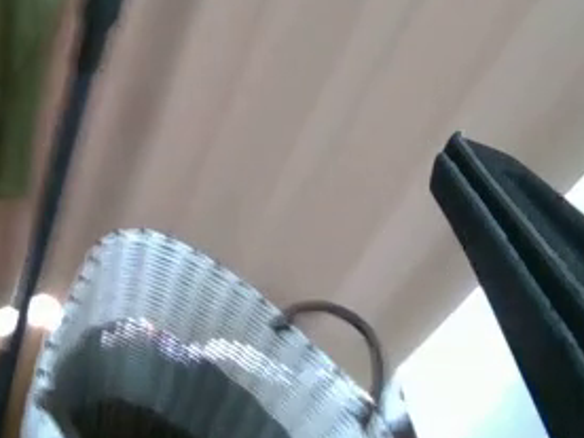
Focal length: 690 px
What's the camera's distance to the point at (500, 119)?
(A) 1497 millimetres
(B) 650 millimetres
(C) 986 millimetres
C
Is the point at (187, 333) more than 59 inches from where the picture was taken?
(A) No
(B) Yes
A
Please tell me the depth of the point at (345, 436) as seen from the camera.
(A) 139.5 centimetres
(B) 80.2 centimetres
B
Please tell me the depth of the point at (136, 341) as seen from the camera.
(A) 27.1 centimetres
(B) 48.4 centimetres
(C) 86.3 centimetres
C
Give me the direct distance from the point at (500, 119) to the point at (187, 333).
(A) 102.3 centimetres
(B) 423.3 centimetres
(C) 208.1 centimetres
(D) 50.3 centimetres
D
